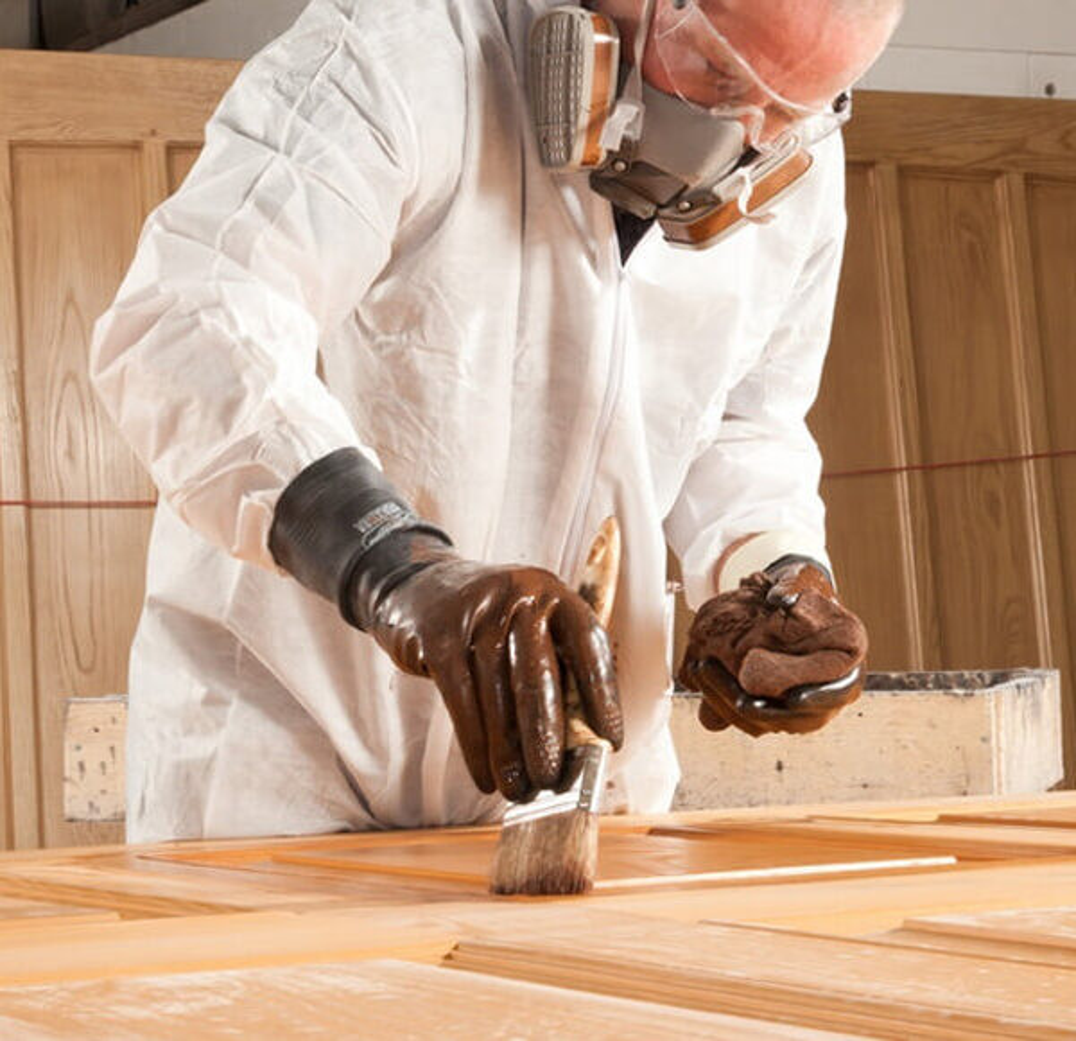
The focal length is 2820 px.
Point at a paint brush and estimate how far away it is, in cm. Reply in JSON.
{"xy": [576, 804], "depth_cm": 184.0}
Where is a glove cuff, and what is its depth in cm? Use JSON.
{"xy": [348, 533], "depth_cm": 208.5}
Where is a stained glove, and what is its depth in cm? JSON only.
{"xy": [452, 621], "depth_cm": 193.5}
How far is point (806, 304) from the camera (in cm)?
293.2
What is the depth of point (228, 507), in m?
2.206
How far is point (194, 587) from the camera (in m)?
2.491
